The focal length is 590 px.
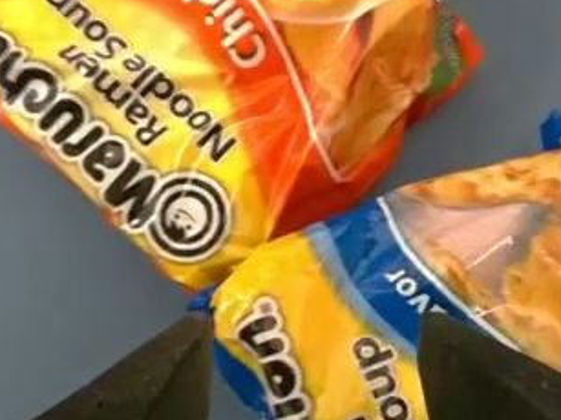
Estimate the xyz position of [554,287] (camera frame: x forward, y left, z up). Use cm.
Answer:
(13.8, -6.3, -1.8)

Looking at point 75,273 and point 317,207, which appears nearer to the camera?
point 317,207

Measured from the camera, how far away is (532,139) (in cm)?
17.8

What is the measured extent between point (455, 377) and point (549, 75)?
0.12 m

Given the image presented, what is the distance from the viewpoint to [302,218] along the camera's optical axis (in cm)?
15.1

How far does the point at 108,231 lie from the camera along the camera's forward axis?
0.586ft

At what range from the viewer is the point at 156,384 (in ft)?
0.24

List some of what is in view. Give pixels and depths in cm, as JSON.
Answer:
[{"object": "yellow-and-blue packet", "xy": [359, 402], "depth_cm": 13.2}, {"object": "orange chicken packet", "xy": [203, 66], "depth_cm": 15.0}]

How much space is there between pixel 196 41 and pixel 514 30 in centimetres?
9.9

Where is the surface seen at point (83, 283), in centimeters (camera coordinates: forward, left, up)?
(17.6, 6.0, -2.2)

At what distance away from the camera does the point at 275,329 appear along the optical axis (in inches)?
5.36

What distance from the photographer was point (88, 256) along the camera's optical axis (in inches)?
6.99

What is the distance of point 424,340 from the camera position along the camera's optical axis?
10.2cm

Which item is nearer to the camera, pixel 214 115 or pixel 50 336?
pixel 214 115

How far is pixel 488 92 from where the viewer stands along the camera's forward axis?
181 millimetres

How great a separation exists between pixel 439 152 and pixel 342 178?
41 millimetres

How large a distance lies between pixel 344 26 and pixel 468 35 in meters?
0.05
